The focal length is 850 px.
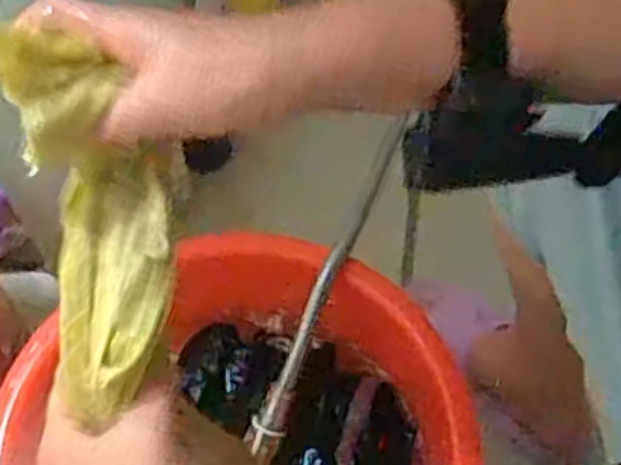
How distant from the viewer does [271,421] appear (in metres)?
0.600

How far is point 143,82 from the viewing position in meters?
0.358

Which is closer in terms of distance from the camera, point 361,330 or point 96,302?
point 96,302

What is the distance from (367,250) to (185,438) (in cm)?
34.2

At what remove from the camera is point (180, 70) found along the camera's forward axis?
0.353 meters

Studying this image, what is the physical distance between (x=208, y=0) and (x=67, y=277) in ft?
1.943

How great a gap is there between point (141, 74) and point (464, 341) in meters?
0.585

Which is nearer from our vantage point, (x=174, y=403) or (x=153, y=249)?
(x=153, y=249)

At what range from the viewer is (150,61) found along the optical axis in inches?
14.19

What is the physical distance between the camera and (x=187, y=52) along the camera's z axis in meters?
0.358

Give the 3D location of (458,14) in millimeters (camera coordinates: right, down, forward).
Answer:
(62, -91, 355)

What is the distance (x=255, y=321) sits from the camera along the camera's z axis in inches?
25.77

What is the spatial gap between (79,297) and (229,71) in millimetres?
117

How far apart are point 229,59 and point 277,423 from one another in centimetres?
32.2

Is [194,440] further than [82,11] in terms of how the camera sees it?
Yes

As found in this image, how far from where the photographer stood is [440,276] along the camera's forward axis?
86.5cm

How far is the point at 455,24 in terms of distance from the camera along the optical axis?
35.4 centimetres

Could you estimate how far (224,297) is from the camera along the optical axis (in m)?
0.642

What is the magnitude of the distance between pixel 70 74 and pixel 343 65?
11.8 centimetres

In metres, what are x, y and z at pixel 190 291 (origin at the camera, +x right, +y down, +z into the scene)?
(-0.090, 0.044, 0.636)

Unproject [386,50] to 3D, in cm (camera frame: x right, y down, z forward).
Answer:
(3.1, -7.5, 35.0)
